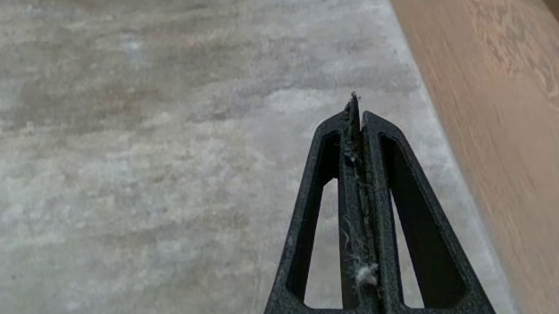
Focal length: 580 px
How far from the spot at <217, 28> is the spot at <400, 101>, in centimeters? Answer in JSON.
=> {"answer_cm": 54.2}
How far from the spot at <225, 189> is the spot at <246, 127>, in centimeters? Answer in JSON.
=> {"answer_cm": 18.0}
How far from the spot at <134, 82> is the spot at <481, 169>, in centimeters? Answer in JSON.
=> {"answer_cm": 84.3}
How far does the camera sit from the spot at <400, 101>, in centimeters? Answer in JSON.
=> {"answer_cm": 133.2}
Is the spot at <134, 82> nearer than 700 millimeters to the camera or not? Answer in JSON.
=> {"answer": false}
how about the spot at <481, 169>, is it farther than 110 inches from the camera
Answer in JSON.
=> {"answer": false}
